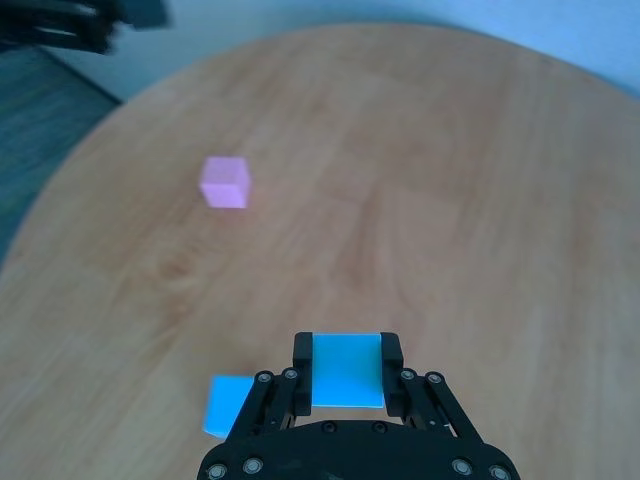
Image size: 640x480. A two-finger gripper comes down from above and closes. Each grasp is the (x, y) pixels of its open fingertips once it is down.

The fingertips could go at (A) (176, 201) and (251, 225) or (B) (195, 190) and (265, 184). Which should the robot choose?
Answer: B

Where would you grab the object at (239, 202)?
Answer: [[199, 189], [260, 190]]

